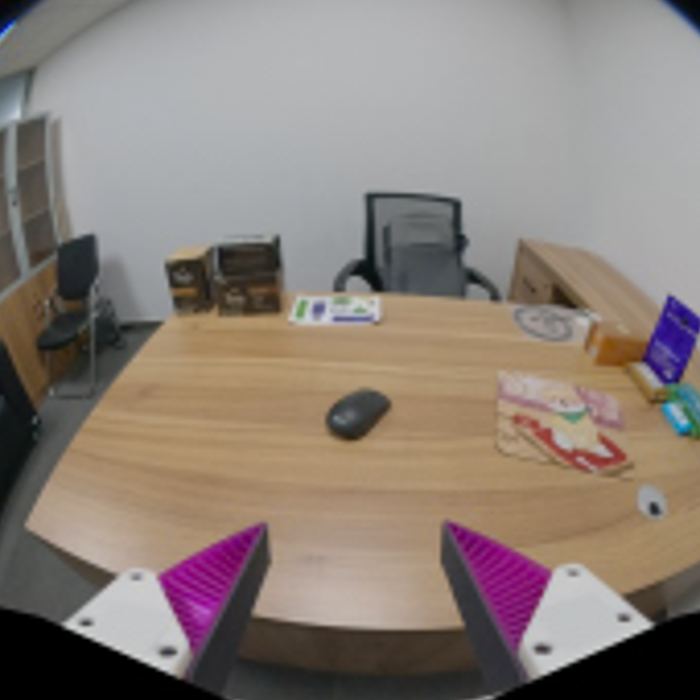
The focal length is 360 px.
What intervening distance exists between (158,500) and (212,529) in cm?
9.2

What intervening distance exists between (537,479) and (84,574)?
688mm

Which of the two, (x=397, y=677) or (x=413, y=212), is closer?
(x=397, y=677)

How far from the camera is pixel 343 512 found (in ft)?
1.29

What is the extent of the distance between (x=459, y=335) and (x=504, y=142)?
4.821 feet

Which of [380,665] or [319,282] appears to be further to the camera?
[319,282]

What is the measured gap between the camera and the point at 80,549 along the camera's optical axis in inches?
12.06

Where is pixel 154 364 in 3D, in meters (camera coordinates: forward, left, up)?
(0.651, 0.394, -0.019)

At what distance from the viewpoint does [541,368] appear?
0.64 metres

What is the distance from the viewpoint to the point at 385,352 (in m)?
0.68

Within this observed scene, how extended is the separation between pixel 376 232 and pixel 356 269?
187 millimetres

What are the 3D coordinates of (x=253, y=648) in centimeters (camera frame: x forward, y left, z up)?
(58.3, 23.0, -66.6)

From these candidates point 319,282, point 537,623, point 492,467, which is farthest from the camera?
point 319,282

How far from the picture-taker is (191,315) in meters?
0.82

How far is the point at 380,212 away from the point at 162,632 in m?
1.56

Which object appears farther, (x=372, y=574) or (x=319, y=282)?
(x=319, y=282)

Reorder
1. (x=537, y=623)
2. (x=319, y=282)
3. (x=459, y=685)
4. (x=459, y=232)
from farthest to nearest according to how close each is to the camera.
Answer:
(x=319, y=282) → (x=459, y=232) → (x=459, y=685) → (x=537, y=623)

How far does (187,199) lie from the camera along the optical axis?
1.81m

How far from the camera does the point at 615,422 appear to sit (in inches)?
19.99

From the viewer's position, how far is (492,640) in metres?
0.07

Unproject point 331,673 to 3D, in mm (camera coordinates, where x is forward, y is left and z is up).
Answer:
(708, 61, -907)

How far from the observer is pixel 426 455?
1.539 ft

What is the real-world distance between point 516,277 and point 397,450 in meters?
1.36
